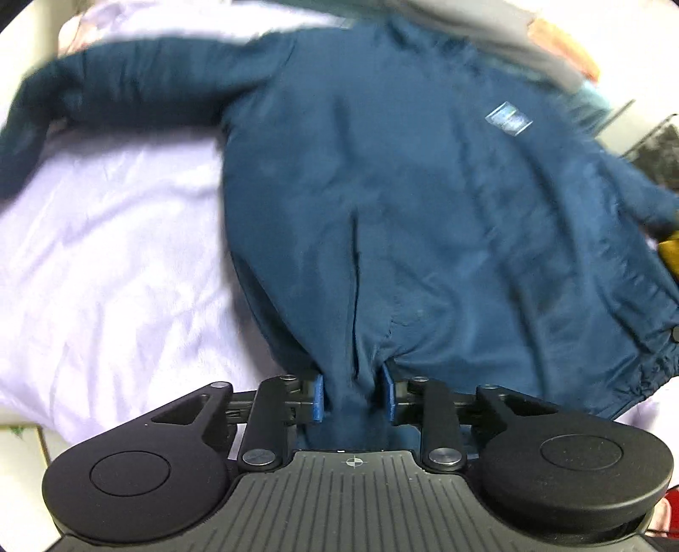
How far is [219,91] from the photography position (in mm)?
228

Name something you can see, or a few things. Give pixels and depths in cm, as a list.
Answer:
- lilac bedsheet (106, 254): 20.4 cm
- large dark blue jacket (403, 204): 26.3 cm

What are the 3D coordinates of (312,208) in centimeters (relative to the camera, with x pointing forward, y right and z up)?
(23.5, -2.9, 6.0)

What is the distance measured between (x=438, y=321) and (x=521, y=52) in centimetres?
85.8

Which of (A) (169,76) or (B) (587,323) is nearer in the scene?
(A) (169,76)

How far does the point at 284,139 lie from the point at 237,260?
11.7 cm

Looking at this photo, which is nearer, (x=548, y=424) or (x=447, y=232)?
(x=548, y=424)

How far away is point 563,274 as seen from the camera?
0.282 meters

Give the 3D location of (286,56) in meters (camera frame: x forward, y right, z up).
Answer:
(0.261, -0.067, 0.243)

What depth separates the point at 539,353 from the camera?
0.796 feet

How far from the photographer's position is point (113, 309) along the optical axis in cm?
19.2

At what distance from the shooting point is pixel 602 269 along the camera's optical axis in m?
0.307

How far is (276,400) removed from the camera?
0.287ft

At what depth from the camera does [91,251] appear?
20.1 cm

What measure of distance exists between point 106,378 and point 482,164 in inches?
16.31

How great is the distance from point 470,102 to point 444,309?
1.032 feet

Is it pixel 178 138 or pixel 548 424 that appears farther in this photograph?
pixel 178 138

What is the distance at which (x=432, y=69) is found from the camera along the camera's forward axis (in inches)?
14.39
